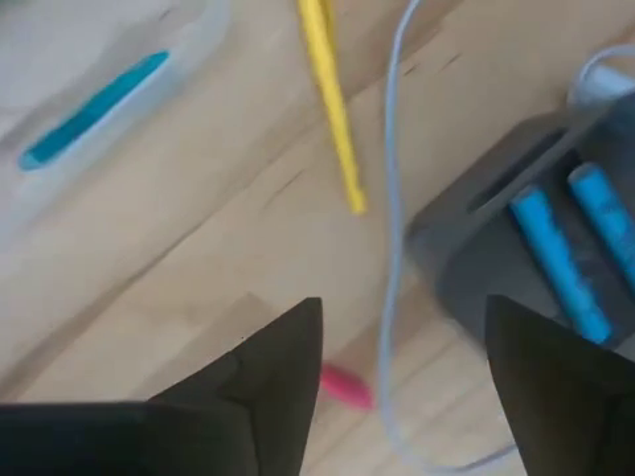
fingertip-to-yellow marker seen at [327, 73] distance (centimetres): 16
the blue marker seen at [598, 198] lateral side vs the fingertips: right
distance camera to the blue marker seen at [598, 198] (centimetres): 25
